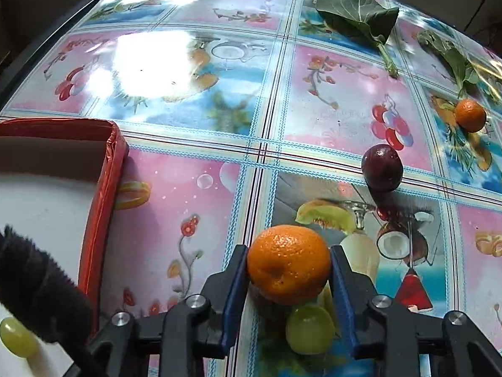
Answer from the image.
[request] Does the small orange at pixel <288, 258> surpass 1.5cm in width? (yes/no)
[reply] Yes.
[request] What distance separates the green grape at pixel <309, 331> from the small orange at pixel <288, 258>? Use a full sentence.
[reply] Taking depth into account, the green grape at pixel <309, 331> and the small orange at pixel <288, 258> are 3.9cm apart.
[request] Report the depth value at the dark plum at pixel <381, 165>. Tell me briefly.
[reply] The dark plum at pixel <381, 165> sits 15.0cm from the camera.
